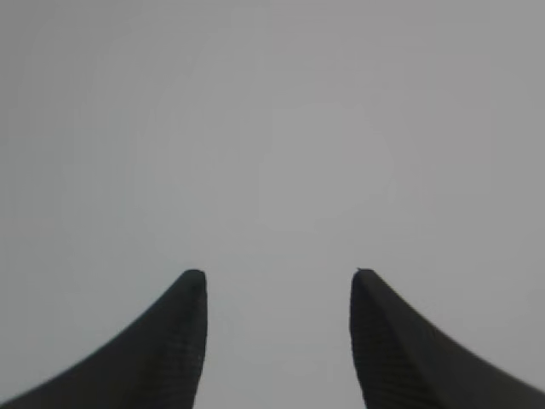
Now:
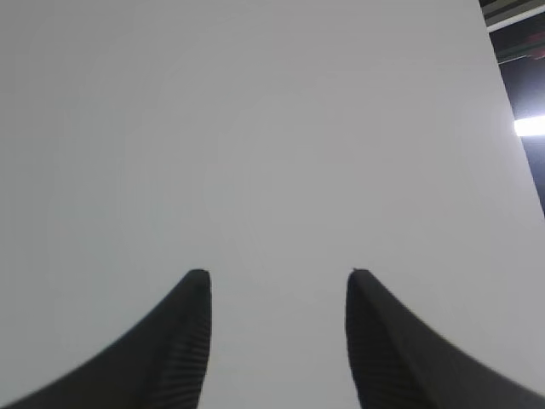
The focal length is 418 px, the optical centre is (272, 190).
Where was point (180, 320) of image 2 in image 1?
on the gripper
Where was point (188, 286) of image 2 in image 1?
on the gripper
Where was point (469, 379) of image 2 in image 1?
on the gripper
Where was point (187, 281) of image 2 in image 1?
on the gripper
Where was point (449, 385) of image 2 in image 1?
on the gripper
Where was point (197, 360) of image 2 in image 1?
on the gripper
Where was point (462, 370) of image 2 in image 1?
on the gripper
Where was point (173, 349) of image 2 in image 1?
on the gripper
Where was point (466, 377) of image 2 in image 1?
on the gripper
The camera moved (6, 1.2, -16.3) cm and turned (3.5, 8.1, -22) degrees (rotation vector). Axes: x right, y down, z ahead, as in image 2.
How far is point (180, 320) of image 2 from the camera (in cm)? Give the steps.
In image 1: it moves with the camera, so can't triangulate
Depth ≈ 9.0 cm
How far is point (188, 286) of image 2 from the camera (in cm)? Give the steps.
In image 1: it moves with the camera, so can't triangulate
Depth ≈ 10.5 cm
